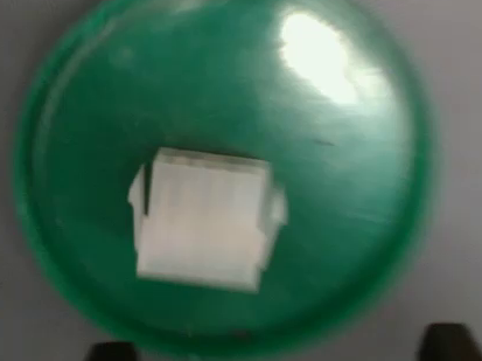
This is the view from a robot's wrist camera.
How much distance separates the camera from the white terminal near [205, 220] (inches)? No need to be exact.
6 in
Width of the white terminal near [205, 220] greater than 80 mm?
no
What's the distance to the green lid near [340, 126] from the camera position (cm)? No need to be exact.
17 cm
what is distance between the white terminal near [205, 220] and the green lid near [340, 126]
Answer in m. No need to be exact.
0.04 m
